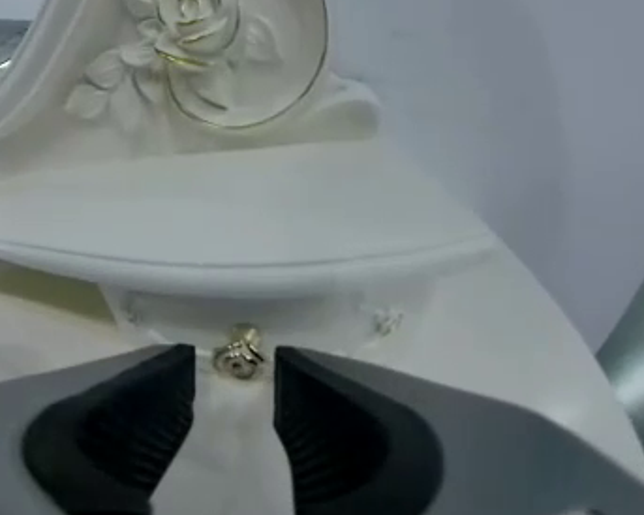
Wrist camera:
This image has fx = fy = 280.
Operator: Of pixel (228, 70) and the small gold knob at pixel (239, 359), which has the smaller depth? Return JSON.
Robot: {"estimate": "small gold knob at pixel (239, 359)"}
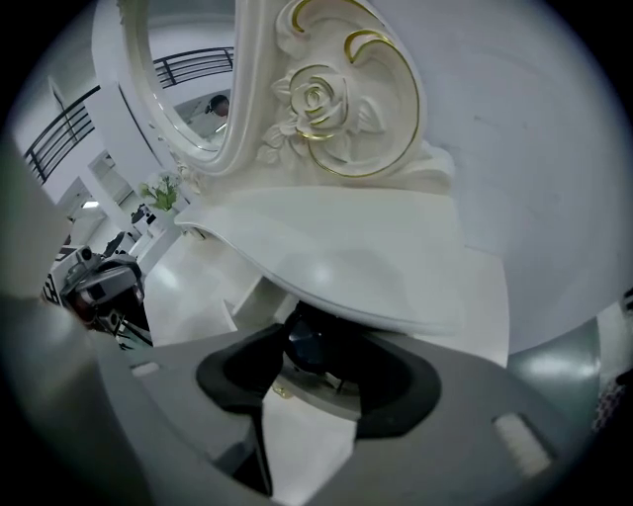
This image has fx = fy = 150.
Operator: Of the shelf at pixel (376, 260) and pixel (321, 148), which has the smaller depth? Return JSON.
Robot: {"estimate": "shelf at pixel (376, 260)"}
